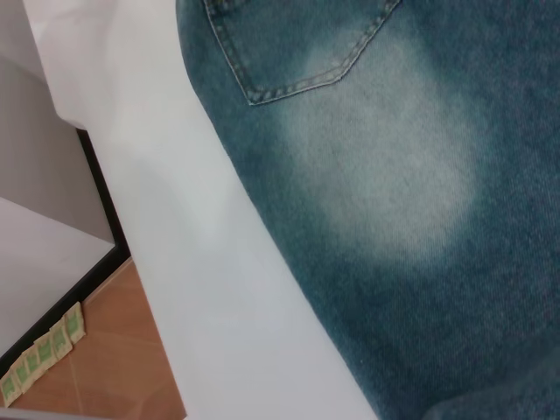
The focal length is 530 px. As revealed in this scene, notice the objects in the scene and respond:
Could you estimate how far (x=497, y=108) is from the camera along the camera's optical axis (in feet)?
0.851

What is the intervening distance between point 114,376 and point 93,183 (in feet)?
1.930

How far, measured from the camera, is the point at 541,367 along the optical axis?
0.683ft

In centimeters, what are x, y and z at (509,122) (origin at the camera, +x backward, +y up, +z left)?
(-25.3, 4.2, -10.6)

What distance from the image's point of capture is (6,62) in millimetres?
1654

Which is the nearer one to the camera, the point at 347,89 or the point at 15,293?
the point at 347,89

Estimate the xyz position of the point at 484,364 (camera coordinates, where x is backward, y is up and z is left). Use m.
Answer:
(-0.220, -0.063, -0.082)

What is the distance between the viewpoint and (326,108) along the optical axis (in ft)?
1.045

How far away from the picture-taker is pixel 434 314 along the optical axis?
239 millimetres

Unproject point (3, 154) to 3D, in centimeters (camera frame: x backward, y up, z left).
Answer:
(-135.5, 14.4, 71.6)

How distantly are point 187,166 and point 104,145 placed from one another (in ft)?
0.348

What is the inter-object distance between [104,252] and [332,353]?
1363 mm

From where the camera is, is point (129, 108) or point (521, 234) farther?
point (129, 108)

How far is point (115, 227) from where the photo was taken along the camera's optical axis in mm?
1565

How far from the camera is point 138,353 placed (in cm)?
137.5

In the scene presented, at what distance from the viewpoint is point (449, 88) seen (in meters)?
0.278

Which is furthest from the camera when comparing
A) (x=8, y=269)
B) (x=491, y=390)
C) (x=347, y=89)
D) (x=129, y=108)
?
(x=8, y=269)

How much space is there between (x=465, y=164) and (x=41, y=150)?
149.4 cm

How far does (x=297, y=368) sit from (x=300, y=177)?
108 millimetres

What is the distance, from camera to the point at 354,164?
293 mm

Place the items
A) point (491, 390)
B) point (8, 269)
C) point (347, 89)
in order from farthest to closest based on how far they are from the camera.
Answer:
1. point (8, 269)
2. point (347, 89)
3. point (491, 390)

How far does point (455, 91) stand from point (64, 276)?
143.9cm
